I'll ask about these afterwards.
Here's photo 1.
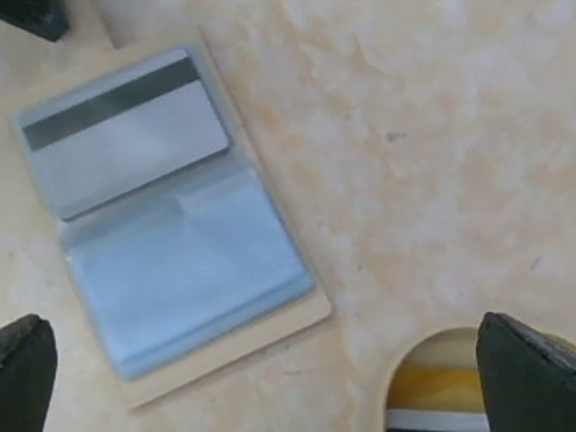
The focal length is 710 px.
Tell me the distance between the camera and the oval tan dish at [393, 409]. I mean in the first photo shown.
0.302 m.
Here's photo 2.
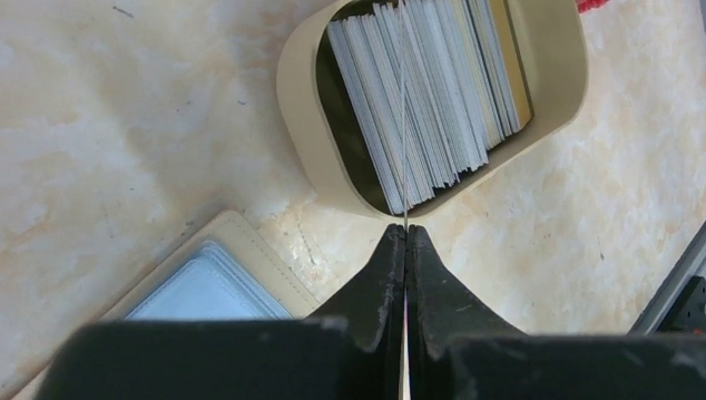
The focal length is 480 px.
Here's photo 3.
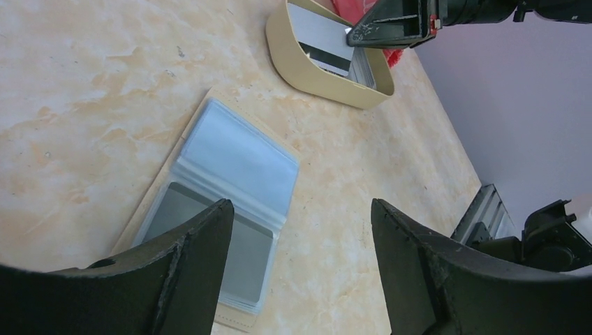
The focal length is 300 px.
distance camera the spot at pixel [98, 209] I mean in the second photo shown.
0.189 m.
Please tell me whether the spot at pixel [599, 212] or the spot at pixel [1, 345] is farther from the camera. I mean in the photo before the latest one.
The spot at pixel [599, 212].
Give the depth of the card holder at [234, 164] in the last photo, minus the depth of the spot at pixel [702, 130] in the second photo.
-0.240 m.
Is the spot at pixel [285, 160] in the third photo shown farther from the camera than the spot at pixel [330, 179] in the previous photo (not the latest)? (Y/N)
Y.
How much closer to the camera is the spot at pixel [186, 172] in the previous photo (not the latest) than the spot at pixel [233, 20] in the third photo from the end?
0.156 m.
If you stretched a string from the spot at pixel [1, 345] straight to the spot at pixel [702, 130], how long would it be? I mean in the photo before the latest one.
0.581 m.
